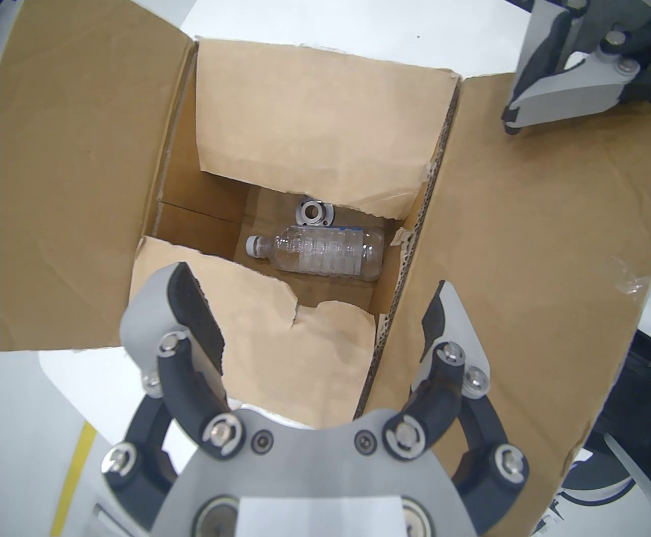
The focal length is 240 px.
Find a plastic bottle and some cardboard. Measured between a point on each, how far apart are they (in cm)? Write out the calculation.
Plastic bottle: at (349, 252), depth ≈ 31.6 cm
Cardboard: at (339, 129), depth ≈ 20.0 cm
Offset across the image ≈ 9.7 cm
Depth offset = 31.6 - 20.0 = 11.6 cm
Total distance = √(offset across the image² + depth offset²) = √(9.7² + 11.6²) = 15.1 cm
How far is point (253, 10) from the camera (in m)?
0.360
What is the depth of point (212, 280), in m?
0.208
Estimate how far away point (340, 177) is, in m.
0.215
